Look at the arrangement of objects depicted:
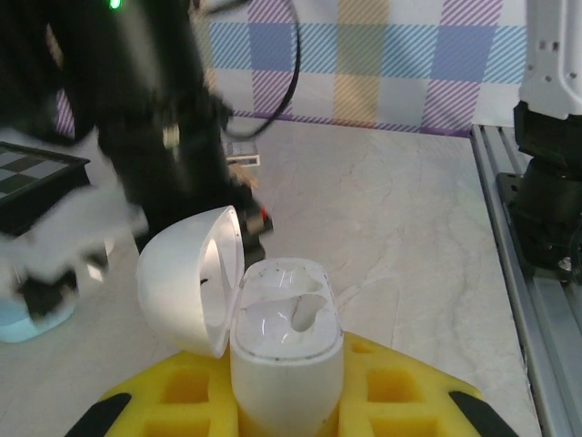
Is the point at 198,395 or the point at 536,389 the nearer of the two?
the point at 198,395

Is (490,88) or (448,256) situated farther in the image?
(490,88)

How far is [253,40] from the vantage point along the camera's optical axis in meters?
0.711

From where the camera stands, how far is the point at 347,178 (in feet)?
1.621

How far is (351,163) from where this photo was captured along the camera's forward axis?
533mm

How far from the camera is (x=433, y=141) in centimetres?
59.7

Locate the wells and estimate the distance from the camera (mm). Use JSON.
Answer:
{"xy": [296, 314], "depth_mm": 66}

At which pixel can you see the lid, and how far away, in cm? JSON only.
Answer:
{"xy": [186, 278], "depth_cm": 6.0}

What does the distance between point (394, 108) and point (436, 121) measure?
8.4cm

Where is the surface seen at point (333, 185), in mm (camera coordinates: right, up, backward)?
(64, 46, -480)

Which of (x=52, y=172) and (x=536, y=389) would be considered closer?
(x=536, y=389)

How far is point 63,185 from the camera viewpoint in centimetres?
43.9

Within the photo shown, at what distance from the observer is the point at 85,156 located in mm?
575

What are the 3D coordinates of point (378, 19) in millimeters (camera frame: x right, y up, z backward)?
(163, 351, -621)

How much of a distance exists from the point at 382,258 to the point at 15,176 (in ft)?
1.454

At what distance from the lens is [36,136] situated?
0.146 metres

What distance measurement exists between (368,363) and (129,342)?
261 millimetres

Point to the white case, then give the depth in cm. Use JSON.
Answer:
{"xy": [286, 355], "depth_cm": 5.5}

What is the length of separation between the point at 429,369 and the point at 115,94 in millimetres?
143

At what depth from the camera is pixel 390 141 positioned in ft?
1.970
